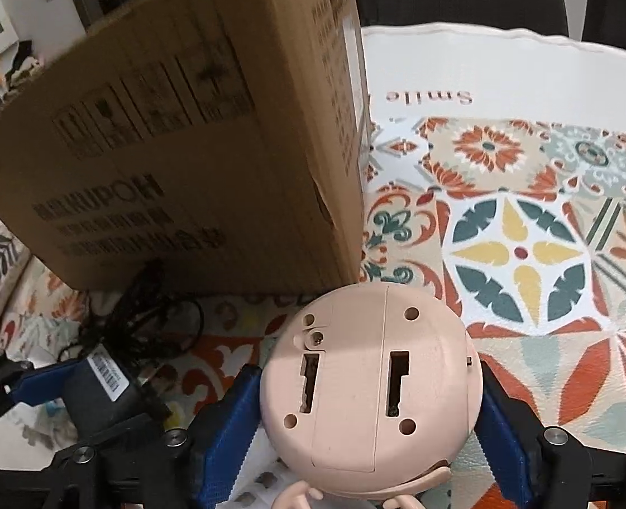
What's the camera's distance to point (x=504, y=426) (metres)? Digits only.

0.068

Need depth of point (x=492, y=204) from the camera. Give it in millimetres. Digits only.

186

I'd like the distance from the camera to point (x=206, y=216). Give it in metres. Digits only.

0.131

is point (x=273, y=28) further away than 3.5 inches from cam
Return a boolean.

false

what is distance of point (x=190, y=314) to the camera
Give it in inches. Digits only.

7.5

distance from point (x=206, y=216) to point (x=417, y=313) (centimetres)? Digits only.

8.7

